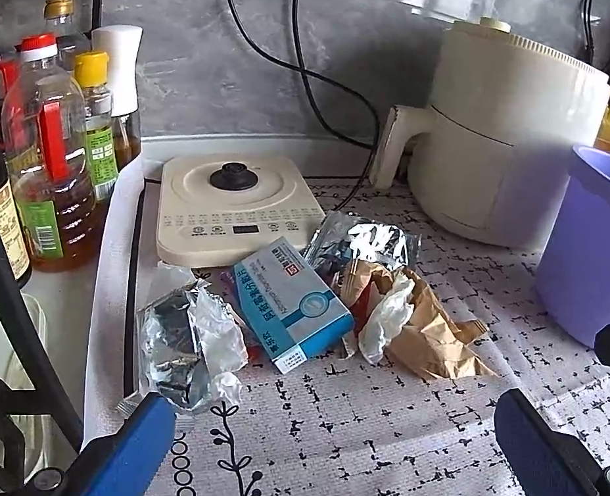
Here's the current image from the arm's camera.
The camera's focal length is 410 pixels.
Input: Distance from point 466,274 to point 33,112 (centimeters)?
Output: about 44.2 cm
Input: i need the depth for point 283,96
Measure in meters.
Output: about 0.520 m
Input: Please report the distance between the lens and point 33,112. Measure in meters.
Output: about 0.260 m
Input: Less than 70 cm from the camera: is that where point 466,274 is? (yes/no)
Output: yes
